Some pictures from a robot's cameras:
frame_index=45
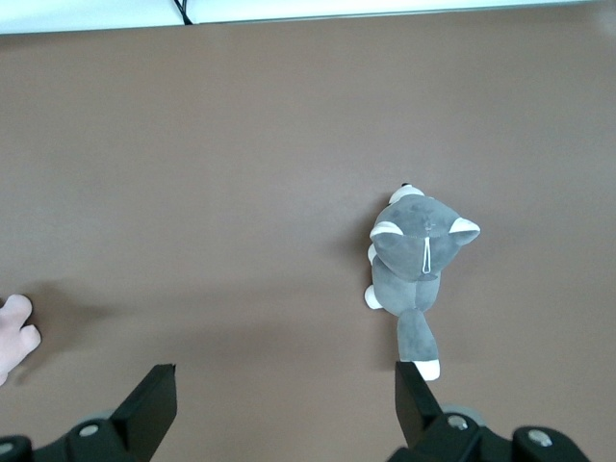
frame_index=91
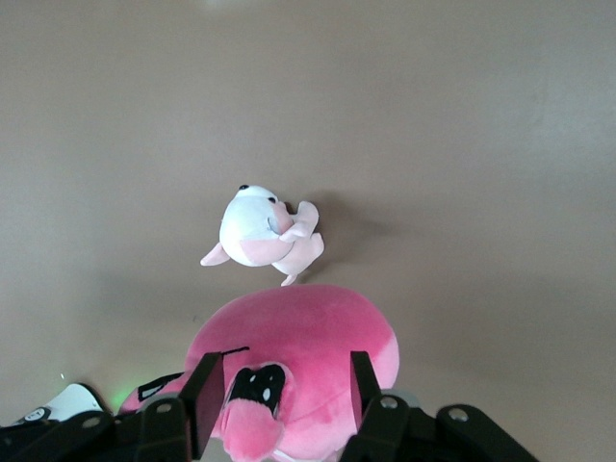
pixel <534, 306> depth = 52.2 centimeters.
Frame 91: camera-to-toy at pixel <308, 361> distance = 20.1 centimeters.
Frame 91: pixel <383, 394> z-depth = 11.7 centimeters.
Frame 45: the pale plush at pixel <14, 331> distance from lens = 57.4 centimeters.
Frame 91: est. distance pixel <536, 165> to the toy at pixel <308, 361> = 44.5 centimeters.
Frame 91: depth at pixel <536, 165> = 48.9 centimeters.
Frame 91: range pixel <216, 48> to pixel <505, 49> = 45.9 centimeters.
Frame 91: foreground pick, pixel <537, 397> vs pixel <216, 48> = Pixel <537, 397>.
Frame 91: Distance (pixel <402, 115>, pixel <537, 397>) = 46.0 centimeters.
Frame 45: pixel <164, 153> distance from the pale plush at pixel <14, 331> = 36.1 centimeters.
